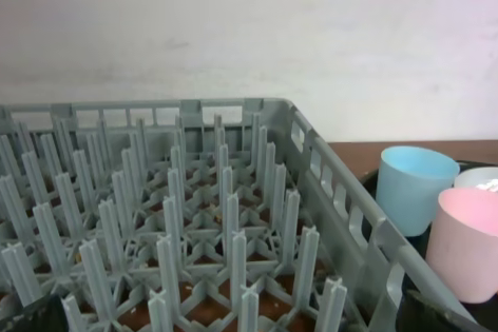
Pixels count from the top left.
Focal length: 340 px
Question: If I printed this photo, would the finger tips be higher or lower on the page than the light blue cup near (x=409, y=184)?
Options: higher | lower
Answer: lower

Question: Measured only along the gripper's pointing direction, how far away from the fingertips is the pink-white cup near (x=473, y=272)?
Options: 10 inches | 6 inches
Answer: 6 inches

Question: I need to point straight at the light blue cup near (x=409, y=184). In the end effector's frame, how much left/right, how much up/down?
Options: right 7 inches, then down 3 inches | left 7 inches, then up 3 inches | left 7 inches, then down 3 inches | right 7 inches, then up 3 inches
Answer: right 7 inches, then down 3 inches

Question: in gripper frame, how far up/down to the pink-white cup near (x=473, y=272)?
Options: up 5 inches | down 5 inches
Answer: down 5 inches

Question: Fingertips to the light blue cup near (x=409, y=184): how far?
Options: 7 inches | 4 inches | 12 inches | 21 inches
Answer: 12 inches

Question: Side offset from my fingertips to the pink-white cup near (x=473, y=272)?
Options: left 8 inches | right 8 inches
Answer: right 8 inches

